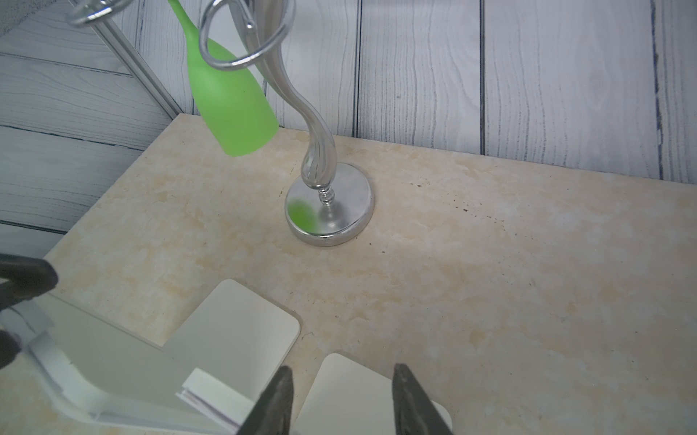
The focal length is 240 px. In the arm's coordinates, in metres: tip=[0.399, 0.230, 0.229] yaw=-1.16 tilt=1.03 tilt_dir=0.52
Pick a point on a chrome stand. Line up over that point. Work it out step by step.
Chrome stand: pixel (330, 201)
Spot straight below the gripper: (376, 386)
Error right in the image: about -0.056 m
Error up in the image: about 0.226 m
Image right, in the arm's axes = (cos(yaw), sin(yaw)) = (cos(-1.16), sin(-1.16)) = (0.399, -0.917)
Image up, in the arm's axes = (-sin(yaw), cos(yaw)) = (0.917, 0.399)
Move = error right * image right + error up * image up = -0.056 * (0.399, -0.917) + 0.226 * (0.917, 0.399) = (0.185, 0.142) m
Goal = tip + move = (0.399, 0.230) + (0.185, 0.142) = (0.584, 0.372) m
Distance to move = sqrt(0.185^2 + 0.142^2) = 0.233 m
Lined up before the move (within 0.02 m)? 0.233 >= 0.02, so no
